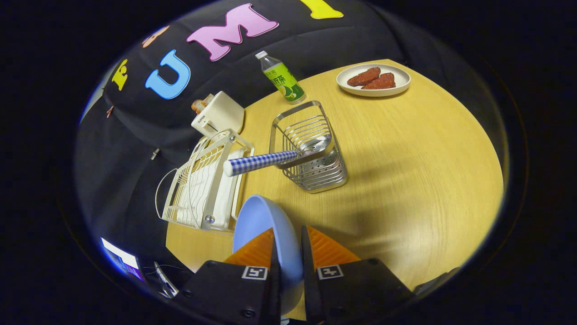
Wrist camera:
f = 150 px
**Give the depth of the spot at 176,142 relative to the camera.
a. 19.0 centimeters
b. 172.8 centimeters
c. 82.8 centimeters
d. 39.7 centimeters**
c

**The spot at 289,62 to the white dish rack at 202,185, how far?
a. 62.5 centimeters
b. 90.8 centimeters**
a

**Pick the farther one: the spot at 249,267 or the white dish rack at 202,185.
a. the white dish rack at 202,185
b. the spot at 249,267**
a

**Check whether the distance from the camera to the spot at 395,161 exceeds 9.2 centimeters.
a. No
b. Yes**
b

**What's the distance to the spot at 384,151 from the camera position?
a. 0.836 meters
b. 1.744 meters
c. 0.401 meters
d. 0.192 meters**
d

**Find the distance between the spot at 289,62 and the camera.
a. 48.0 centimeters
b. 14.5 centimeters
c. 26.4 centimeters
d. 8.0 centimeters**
a

